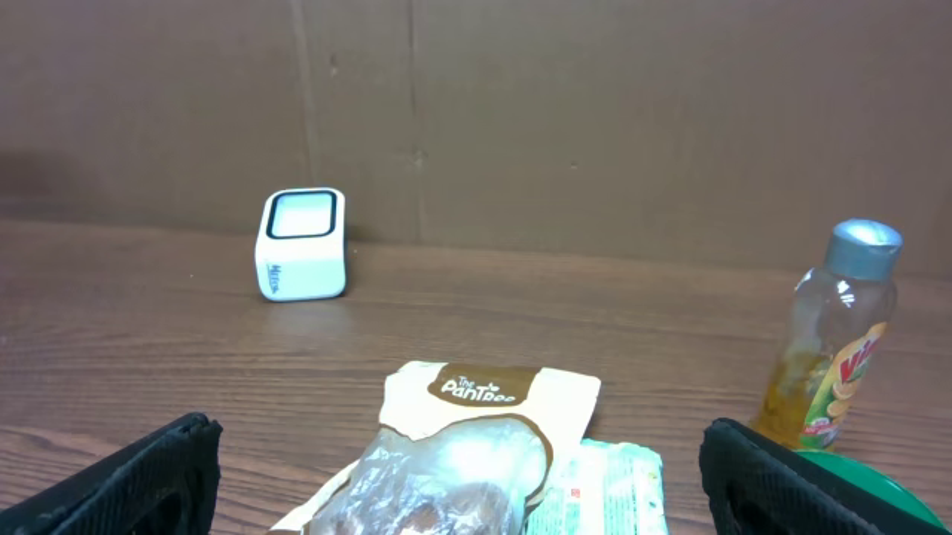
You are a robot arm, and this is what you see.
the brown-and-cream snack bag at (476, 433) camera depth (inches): 11
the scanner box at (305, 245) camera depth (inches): 20
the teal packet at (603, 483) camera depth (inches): 11
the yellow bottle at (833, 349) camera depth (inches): 11
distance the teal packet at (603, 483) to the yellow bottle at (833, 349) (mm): 151
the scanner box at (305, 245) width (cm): 9
